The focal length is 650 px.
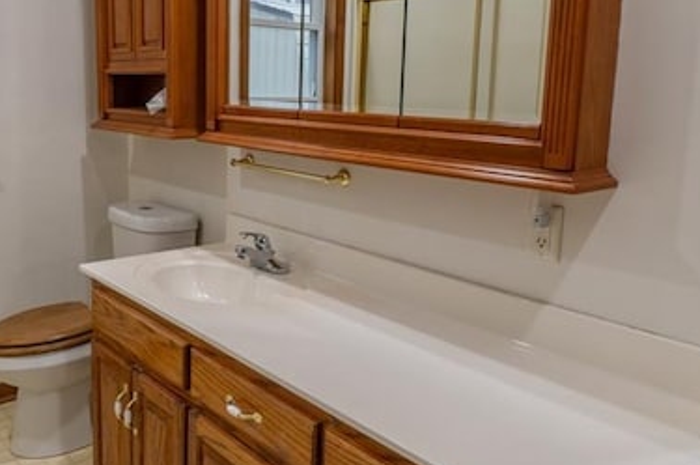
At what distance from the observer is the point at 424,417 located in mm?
1172

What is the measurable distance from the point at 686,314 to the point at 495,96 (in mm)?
533

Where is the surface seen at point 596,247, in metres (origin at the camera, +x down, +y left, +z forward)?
(0.03, -0.48, 1.36)

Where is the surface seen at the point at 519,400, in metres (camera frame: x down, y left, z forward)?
(0.31, -0.31, 1.27)

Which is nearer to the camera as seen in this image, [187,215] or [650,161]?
[650,161]

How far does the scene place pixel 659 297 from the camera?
50.9 inches

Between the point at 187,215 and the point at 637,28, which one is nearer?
the point at 637,28

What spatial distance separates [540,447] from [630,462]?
13cm

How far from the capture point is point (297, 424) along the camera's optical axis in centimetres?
128

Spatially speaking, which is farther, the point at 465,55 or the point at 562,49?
the point at 465,55

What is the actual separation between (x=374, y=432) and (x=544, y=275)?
55 cm

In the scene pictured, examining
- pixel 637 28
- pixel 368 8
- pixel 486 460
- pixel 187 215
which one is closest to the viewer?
pixel 486 460

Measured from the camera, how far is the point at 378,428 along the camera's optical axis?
44.5 inches

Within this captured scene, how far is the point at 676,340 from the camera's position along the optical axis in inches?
50.4

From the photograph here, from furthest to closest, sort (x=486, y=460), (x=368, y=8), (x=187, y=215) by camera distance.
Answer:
(x=187, y=215), (x=368, y=8), (x=486, y=460)

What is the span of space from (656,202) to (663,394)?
13.9 inches

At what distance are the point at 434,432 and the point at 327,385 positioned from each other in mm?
231

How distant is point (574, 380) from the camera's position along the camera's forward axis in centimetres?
135

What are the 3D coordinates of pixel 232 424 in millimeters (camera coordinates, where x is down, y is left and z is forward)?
(421, 262, 1451)

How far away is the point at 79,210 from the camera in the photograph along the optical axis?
2779 mm

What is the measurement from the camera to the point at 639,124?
4.17ft

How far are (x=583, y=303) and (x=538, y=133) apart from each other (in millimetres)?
379

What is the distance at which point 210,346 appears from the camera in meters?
1.49
